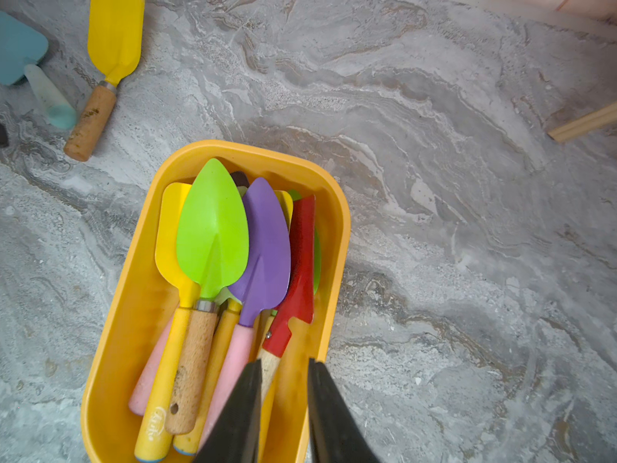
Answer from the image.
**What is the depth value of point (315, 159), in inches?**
~10.9 inches

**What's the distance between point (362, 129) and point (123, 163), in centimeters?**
~26.7 centimeters

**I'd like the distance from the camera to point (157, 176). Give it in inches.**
~8.0 inches

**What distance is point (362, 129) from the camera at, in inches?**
~11.2 inches

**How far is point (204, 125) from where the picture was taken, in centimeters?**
~28.2 centimeters

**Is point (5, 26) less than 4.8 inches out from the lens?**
no

